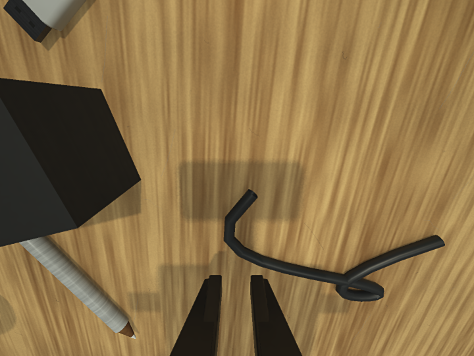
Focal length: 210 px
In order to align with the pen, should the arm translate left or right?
Left
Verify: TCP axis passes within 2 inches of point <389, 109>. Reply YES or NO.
NO
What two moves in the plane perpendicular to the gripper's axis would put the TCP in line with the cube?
2.2 inches left and 2.1 inches up
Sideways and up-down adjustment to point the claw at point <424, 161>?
3.7 inches right and 1.7 inches up
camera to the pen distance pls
4.9 inches
